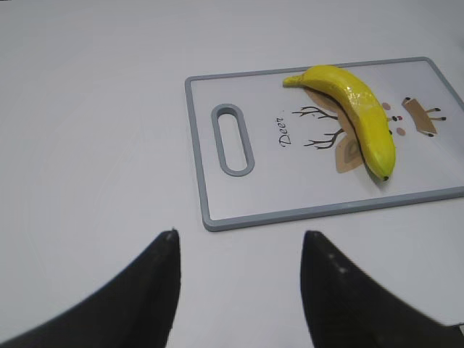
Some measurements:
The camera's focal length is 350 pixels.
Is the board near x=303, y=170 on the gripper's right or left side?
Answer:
right
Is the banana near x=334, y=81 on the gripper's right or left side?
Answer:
right
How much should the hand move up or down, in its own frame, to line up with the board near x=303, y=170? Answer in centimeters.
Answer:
down 7.8 cm
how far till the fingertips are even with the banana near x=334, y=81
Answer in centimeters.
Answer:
35.7 cm
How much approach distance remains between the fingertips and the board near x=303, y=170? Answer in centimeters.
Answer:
27.7 cm
